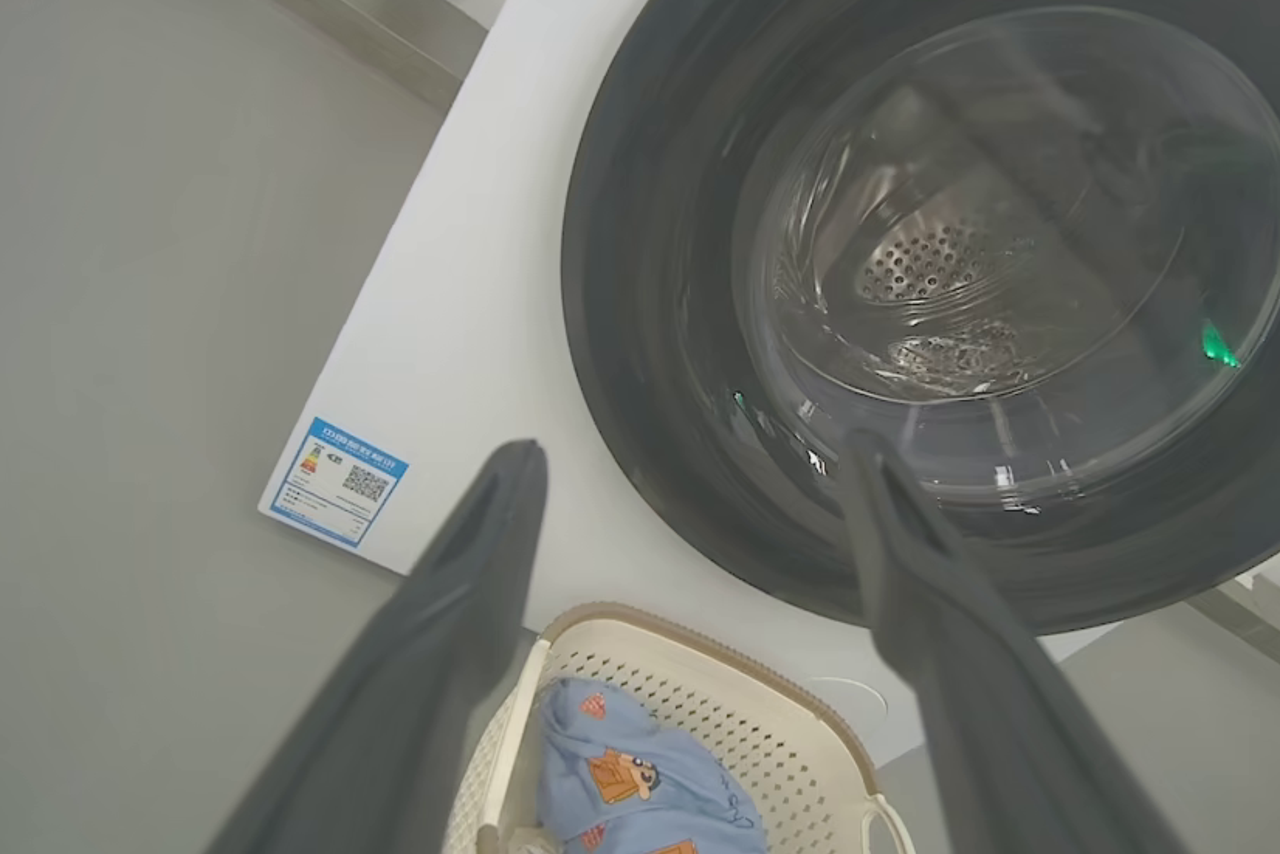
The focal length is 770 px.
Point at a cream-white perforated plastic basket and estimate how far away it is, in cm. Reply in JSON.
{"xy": [766, 726], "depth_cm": 55.5}
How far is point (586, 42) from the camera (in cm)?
34.7
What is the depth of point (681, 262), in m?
0.382
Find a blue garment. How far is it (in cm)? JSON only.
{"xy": [648, 814], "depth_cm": 45.6}
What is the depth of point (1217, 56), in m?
0.346
